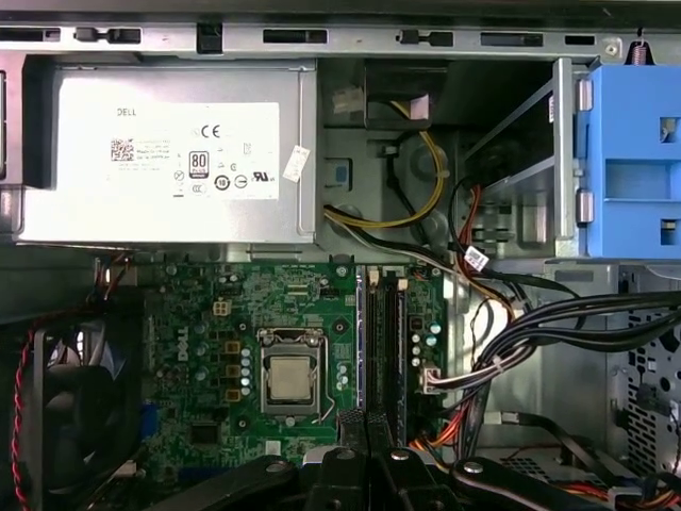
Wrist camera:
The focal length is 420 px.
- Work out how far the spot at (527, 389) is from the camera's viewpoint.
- Depth: 34.1 centimeters.
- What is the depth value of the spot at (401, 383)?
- It's roughly 31.4 centimeters from the lens.
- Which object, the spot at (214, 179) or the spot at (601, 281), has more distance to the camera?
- Farther: the spot at (601, 281)
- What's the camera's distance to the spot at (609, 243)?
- About 17.3 centimeters.
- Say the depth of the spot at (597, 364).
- Looks like 34.2 centimeters.
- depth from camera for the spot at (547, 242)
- Looks like 33.4 centimeters.
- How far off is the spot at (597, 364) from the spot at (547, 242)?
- It's about 11.0 centimeters.
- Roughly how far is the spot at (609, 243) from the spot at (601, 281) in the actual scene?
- 13.3 centimeters or so.
